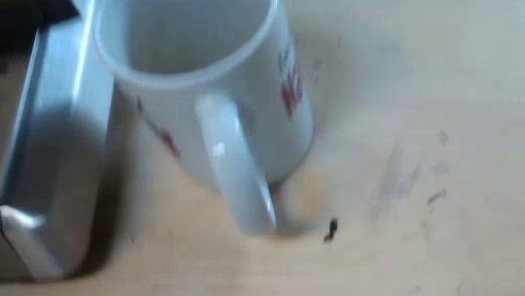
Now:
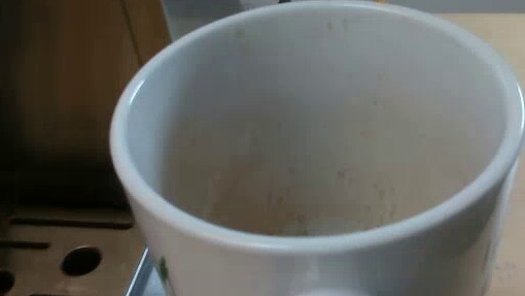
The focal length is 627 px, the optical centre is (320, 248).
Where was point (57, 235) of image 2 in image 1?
out of view
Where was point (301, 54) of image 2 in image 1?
out of view
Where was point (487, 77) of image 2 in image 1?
out of view
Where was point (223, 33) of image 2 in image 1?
out of view
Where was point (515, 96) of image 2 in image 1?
out of view
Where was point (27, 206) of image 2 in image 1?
out of view
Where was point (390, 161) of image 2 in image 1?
out of view
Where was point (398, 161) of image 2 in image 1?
out of view
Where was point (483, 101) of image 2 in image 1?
out of view
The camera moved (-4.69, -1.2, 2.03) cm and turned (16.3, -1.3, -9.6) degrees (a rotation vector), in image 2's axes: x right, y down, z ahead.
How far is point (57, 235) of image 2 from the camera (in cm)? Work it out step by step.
In image 1: out of view, so can't triangulate
Depth ≈ 32.3 cm
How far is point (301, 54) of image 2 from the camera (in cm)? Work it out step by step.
In image 1: out of view, so can't triangulate
Depth ≈ 15.8 cm
